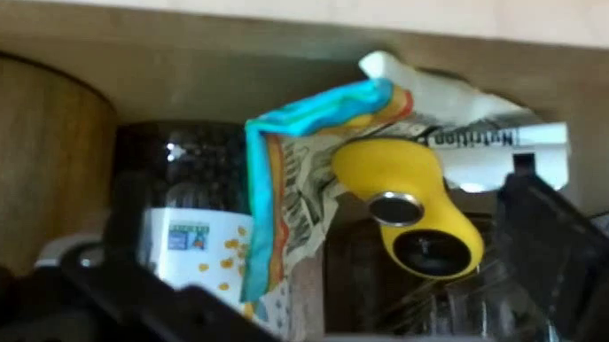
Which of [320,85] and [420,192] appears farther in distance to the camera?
[420,192]

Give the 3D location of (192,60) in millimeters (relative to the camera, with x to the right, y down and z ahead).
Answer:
(-27, -27, 155)

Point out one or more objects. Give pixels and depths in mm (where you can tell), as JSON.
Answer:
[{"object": "crumpled turquoise-edged packet", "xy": [309, 182]}, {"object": "dark-filled jar", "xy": [199, 174], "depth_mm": 206}]

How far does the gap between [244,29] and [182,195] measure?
0.271ft

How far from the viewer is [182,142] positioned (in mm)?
207

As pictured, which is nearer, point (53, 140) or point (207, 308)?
point (207, 308)

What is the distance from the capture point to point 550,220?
14.7cm

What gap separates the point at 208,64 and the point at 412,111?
0.049 metres

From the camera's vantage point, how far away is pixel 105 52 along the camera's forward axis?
0.149 meters

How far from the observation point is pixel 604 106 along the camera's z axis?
7.24 inches

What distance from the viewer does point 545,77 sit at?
0.529ft

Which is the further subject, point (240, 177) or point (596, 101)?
point (240, 177)

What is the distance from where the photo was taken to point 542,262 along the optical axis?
150 mm

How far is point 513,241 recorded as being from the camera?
163 millimetres

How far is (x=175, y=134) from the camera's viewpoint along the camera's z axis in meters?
0.207

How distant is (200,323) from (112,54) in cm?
8.4

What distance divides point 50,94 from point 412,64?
3.55 inches

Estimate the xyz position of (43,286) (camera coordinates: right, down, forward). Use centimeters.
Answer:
(-4.5, 2.0, 10.9)
